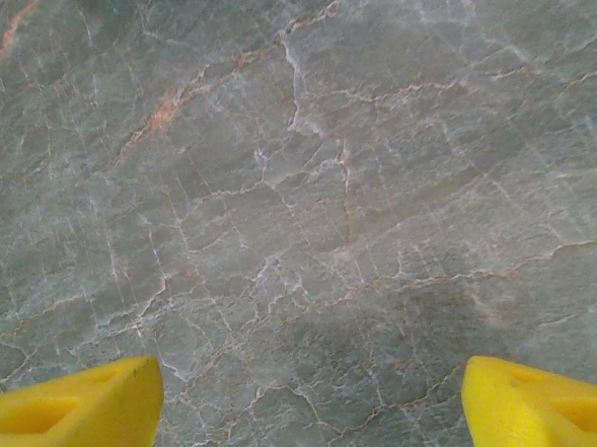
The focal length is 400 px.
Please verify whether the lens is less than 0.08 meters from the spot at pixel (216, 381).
nope
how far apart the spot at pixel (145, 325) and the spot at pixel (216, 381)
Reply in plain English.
About 0.039 meters apart.
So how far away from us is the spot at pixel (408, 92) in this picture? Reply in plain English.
About 0.146 meters.
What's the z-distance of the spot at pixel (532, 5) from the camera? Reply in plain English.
0.138 meters.
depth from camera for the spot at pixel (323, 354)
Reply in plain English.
The spot at pixel (323, 354) sits about 0.141 meters away.
